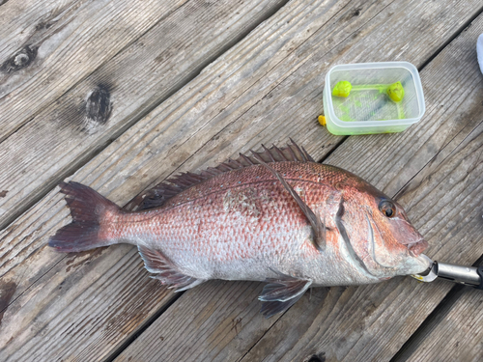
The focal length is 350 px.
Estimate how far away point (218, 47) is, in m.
0.43
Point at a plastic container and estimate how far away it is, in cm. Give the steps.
Location: (373, 98)
Edges: (324, 105), (422, 92)
Size in the image = sqrt((422 - 324)^2 + (105 - 92)^2) = 99 px
True size ≈ 11.8 cm
Distance from the camera = focal length * true size / size in the image = 350 * 11.8 / 99 = 41.7 cm
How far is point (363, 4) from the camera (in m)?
0.44
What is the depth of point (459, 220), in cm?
38.0
